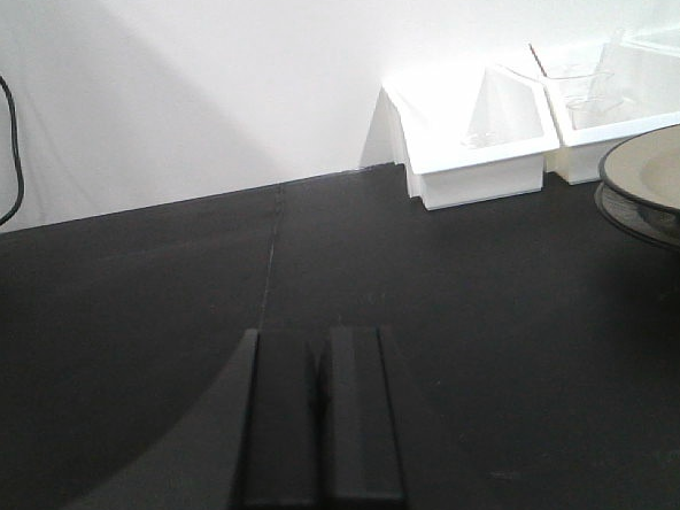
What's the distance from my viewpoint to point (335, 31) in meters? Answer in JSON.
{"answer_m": 0.758}
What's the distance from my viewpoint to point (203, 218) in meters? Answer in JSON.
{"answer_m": 0.763}
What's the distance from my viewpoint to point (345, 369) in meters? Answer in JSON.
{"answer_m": 0.100}
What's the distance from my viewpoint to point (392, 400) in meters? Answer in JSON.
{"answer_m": 0.094}
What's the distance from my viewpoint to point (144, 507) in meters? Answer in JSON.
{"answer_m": 0.065}
